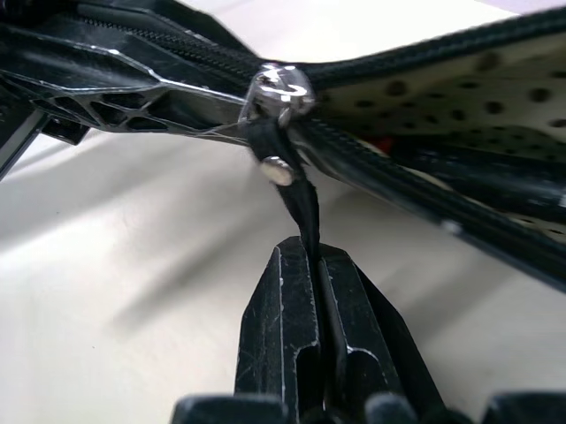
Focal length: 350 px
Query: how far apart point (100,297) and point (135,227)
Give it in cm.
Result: 3.6 cm
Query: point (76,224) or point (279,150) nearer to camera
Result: point (279,150)
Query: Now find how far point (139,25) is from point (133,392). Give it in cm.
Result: 11.7 cm
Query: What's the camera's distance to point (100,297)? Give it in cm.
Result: 14.8 cm
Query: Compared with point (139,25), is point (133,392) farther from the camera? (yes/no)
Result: yes
